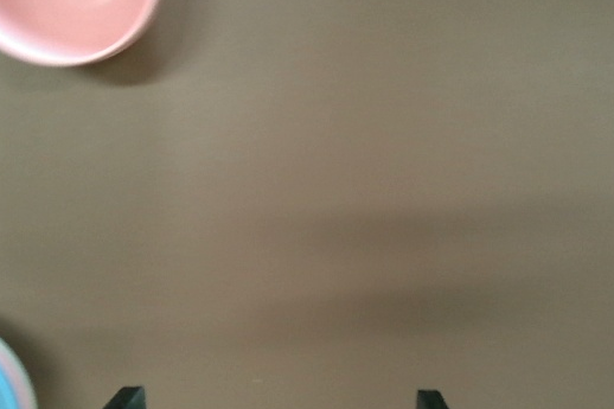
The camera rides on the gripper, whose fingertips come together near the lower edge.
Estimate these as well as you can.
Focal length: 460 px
Looking at this frame, how far are the fingertips from the pink plate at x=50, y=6 in centimeters? Number only.
Answer:
33.4
